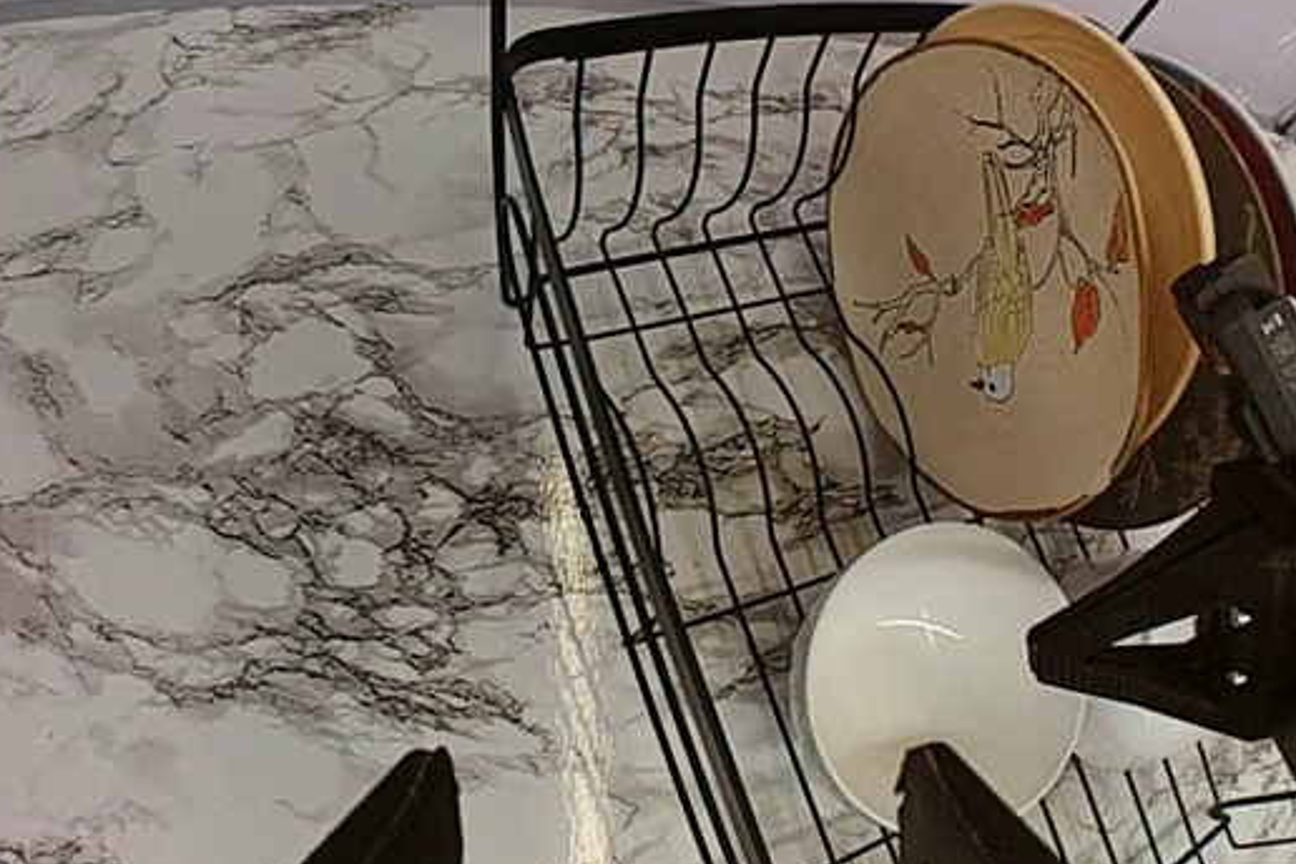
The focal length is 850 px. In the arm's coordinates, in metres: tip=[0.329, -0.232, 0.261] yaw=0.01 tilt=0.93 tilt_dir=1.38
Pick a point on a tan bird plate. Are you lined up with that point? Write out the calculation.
Tan bird plate: pixel (983, 197)
Where the gripper would land if lowered straight down: (529, 770)
Offset right in the picture ≈ 0.156 m
Offset up in the picture ≈ 0.205 m
Picture right, in the arm's axes = (cos(yaw), sin(yaw)) = (cos(0.01), sin(0.01)) = (1.000, 0.010)
Picture up, in the arm's axes = (-sin(yaw), cos(yaw)) = (-0.010, 1.000)
Move = offset right × picture right + offset up × picture up = 0.156 × (1.000, 0.010) + 0.205 × (-0.010, 1.000) = (0.154, 0.207) m
New position = tip + move = (0.329, -0.232) + (0.154, 0.207) = (0.483, -0.025) m
Distance to move = √(0.154² + 0.207²) = 0.258 m
Lined up (within 0.02 m)? 0.258 ≥ 0.02, so no
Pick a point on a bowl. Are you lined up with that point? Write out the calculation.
Bowl: pixel (910, 649)
Where the gripper would land if lowered straight down: (529, 770)
Offset right in the picture ≈ 0.141 m
Offset up in the picture ≈ 0.044 m
Picture right, in the arm's axes = (cos(yaw), sin(yaw)) = (cos(0.01), sin(0.01)) = (1.000, 0.010)
Picture up, in the arm's axes = (-sin(yaw), cos(yaw)) = (-0.010, 1.000)
Move = offset right × picture right + offset up × picture up = 0.141 × (1.000, 0.010) + 0.044 × (-0.010, 1.000) = (0.141, 0.045) m
New position = tip + move = (0.329, -0.232) + (0.141, 0.045) = (0.470, -0.187) m
Distance to move = √(0.141² + 0.045²) = 0.148 m
Lined up (within 0.02 m)? 0.148 ≥ 0.02, so no
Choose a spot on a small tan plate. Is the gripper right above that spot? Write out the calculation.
Small tan plate: pixel (1176, 209)
Where the gripper would land if lowered straight down: (529, 770)
Offset right in the picture ≈ 0.183 m
Offset up in the picture ≈ 0.156 m
Picture right, in the arm's axes = (cos(yaw), sin(yaw)) = (cos(0.01), sin(0.01)) = (1.000, 0.010)
Picture up, in the arm's axes = (-sin(yaw), cos(yaw)) = (-0.010, 1.000)
Move = offset right × picture right + offset up × picture up = 0.183 × (1.000, 0.010) + 0.156 × (-0.010, 1.000) = (0.181, 0.158) m
New position = tip + move = (0.329, -0.232) + (0.181, 0.158) = (0.510, -0.074) m
Distance to move = √(0.181² + 0.158²) = 0.240 m
Lined up (within 0.02 m)? 0.240 ≥ 0.02, so no
